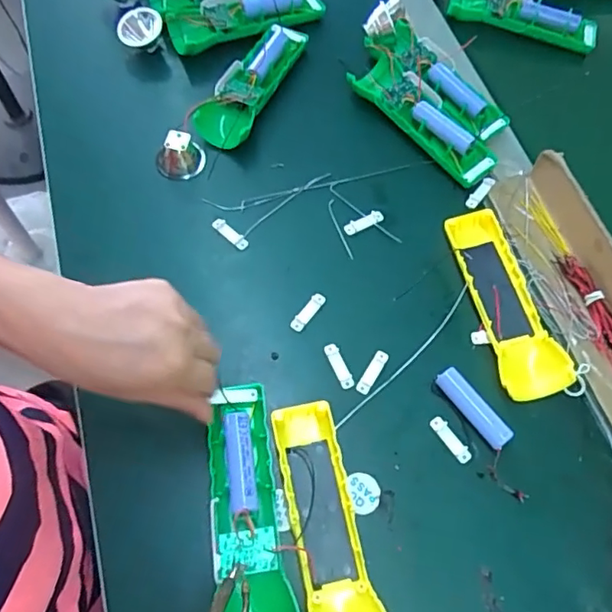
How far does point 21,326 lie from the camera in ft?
1.028

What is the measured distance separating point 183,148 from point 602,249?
14.60 inches

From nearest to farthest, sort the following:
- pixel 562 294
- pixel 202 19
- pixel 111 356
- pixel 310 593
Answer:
1. pixel 111 356
2. pixel 310 593
3. pixel 562 294
4. pixel 202 19

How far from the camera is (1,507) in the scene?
0.260 metres

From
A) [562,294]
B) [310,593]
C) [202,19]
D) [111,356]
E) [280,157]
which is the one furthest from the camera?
[202,19]

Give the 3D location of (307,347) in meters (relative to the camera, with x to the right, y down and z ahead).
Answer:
(0.001, 0.033, 0.445)

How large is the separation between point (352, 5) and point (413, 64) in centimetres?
17.4

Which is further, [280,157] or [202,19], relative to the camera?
[202,19]

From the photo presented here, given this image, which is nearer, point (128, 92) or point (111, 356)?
point (111, 356)

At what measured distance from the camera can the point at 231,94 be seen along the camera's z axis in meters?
0.533

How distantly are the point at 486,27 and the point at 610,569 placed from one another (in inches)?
22.29

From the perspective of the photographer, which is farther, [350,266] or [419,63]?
[419,63]

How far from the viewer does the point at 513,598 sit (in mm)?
369

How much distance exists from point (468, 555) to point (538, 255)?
256 mm

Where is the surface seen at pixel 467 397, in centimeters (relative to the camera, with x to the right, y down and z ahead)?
(12.1, 6.8, 41.7)

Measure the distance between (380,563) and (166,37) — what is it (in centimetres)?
53.8

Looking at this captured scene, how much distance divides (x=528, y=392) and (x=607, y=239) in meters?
0.144

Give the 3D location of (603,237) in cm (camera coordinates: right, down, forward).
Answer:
(24.4, -5.6, 45.3)

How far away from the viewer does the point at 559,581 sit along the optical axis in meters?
0.373

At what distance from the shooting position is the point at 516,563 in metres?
0.379

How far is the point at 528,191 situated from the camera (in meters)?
0.514

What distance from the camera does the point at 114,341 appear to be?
1.004 feet

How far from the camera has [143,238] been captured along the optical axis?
505mm
